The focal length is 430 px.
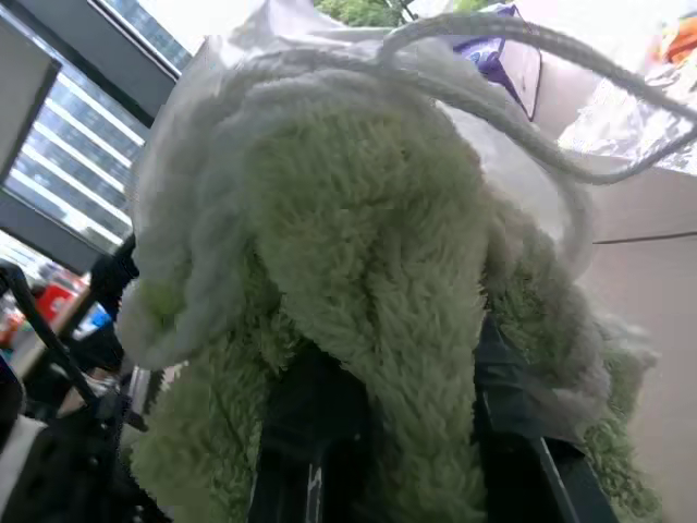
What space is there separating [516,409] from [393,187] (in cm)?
3.5

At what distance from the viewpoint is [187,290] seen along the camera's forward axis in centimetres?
7.7

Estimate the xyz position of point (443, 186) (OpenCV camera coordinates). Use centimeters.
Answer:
(1.6, -1.1, 6.4)

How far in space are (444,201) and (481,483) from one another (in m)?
0.040

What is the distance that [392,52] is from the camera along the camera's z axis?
0.242ft

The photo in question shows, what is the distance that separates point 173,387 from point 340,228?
0.044 meters

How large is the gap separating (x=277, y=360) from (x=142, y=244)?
3.9 centimetres

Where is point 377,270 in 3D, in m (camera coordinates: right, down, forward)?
(0.006, 0.002, 0.062)

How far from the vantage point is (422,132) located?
6.6 cm

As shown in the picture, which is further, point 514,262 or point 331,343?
point 514,262

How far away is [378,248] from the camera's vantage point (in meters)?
0.063

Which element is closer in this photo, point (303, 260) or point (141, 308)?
point (303, 260)

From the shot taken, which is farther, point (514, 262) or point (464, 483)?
point (514, 262)

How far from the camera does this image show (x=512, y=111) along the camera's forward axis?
0.281ft

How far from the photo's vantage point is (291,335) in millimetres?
72

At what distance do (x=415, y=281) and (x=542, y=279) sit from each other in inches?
1.71

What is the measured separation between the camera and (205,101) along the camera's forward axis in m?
0.080

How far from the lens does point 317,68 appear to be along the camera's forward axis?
0.075m

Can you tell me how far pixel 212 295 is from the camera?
0.243 feet

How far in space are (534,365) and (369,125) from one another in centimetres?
6.1

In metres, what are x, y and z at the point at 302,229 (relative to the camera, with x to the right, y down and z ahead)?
(-0.005, -0.004, 0.062)
